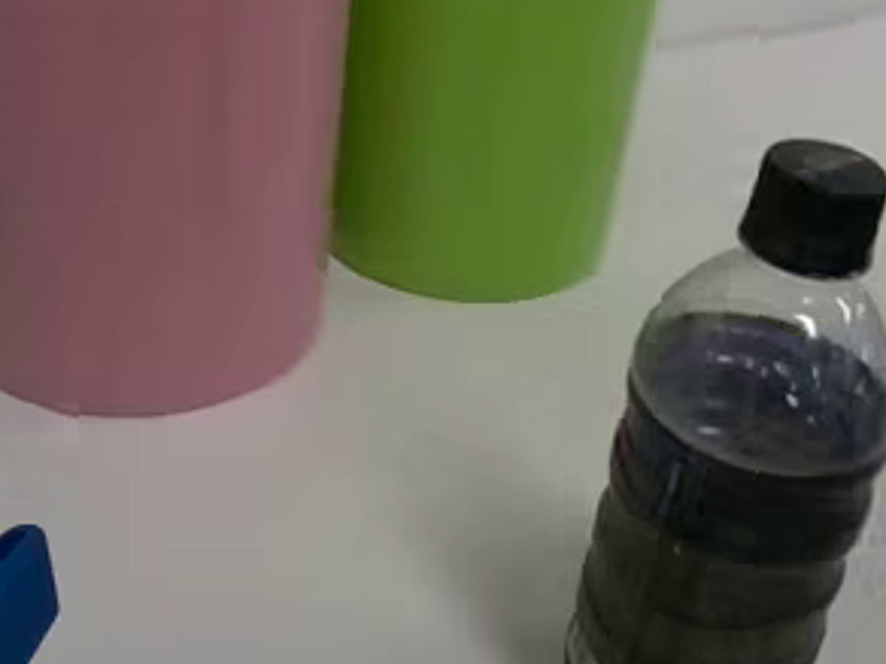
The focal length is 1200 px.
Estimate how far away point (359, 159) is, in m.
0.530
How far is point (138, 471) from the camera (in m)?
0.423
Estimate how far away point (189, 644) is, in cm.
36.1
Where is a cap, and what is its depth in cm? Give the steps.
Pixel: (817, 201)
Edges: (752, 187), (879, 230)
Apparent size = √((879 − 752)² + (230 − 187)²) = 134 px
True size ≈ 3.0 cm
Depth = focal length × true size ÷ apparent size = 1200 × 3.0 ÷ 134 = 26.9 cm
